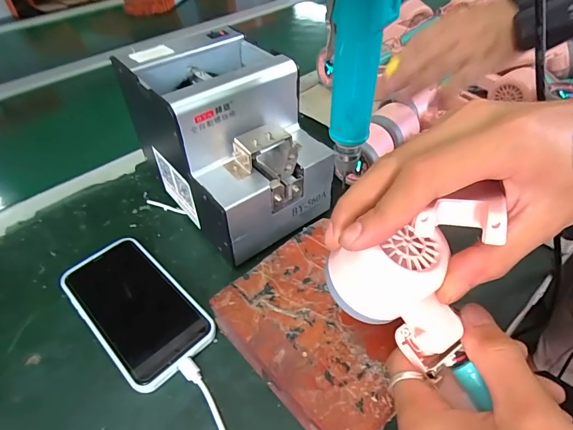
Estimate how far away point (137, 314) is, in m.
0.316
